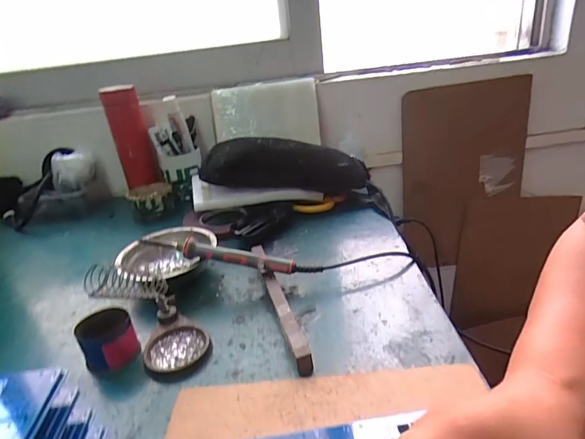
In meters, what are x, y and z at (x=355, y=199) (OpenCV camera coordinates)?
(0.105, -0.034, 0.667)

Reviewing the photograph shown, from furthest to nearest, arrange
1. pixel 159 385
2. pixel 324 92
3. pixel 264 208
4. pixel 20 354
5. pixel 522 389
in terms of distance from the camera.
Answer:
pixel 324 92 → pixel 264 208 → pixel 20 354 → pixel 159 385 → pixel 522 389

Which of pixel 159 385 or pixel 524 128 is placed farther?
pixel 524 128

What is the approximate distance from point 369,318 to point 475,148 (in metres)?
0.504

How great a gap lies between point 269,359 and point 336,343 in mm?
68

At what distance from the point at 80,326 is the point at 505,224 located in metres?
0.817

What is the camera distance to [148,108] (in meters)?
0.718

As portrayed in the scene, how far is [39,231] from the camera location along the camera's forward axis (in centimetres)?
70.7

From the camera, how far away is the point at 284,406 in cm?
33.4

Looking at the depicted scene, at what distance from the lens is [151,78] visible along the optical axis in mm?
738

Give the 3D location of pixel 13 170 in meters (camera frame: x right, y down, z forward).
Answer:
(-0.546, -0.095, 0.777)

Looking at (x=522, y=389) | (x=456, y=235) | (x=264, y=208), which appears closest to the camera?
(x=522, y=389)

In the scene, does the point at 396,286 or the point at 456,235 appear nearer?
the point at 396,286

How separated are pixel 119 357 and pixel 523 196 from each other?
0.797 metres

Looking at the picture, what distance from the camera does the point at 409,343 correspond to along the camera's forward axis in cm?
38.4

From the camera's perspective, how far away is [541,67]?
0.698 meters

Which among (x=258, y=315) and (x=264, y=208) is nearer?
(x=258, y=315)

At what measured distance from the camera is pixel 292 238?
0.589 metres

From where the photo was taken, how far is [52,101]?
2.590 ft

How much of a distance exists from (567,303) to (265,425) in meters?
0.242

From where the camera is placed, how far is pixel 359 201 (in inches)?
26.20

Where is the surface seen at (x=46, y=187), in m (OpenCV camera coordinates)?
(-0.477, -0.062, 0.772)

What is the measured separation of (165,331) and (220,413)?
128mm
